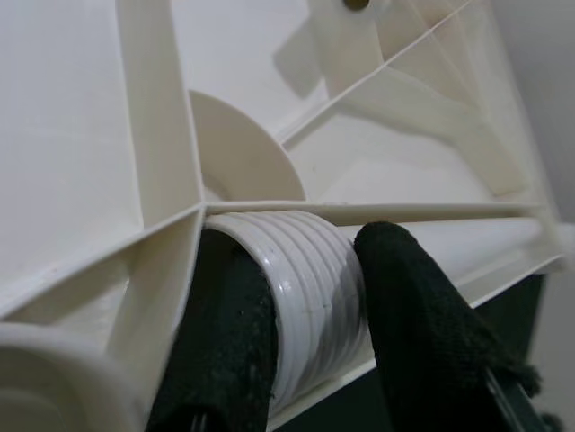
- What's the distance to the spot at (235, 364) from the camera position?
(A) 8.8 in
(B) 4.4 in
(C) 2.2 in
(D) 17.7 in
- C
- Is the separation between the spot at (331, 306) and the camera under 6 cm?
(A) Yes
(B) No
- B
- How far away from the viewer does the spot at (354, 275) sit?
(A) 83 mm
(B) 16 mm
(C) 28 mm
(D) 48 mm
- A
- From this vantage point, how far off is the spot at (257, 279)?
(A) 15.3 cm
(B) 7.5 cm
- B
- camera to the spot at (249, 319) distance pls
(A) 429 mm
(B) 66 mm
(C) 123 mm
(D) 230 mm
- B
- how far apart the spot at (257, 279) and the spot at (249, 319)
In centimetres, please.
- 1.0 cm
